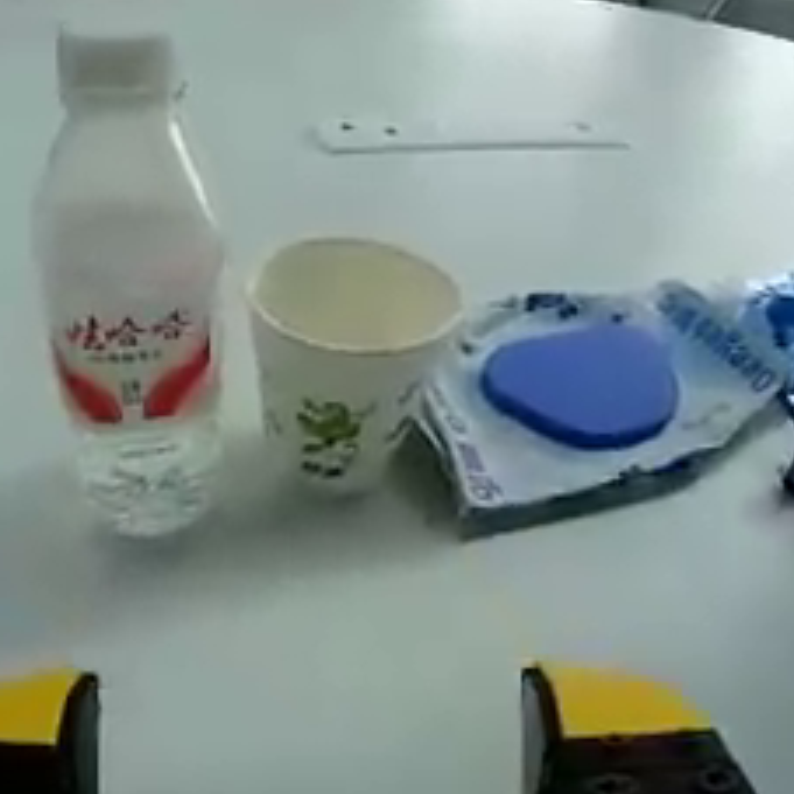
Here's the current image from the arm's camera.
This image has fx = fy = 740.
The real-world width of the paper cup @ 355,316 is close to 6 centimeters.
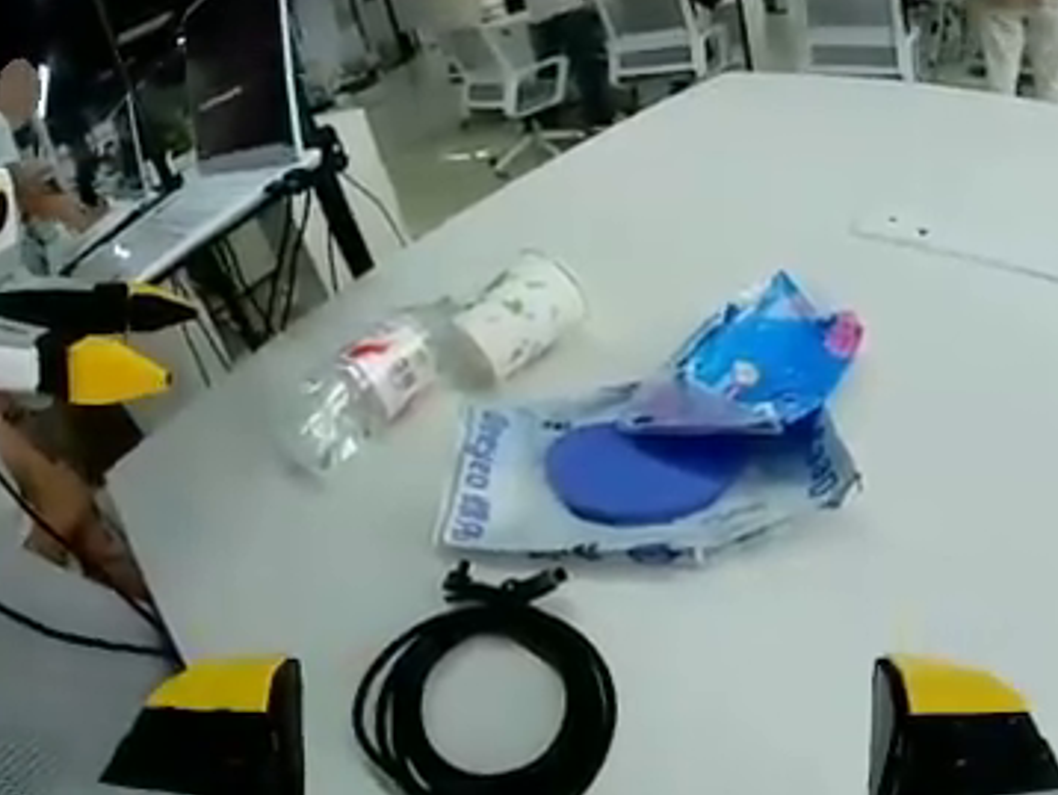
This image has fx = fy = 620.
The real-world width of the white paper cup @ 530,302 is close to 6 centimeters.
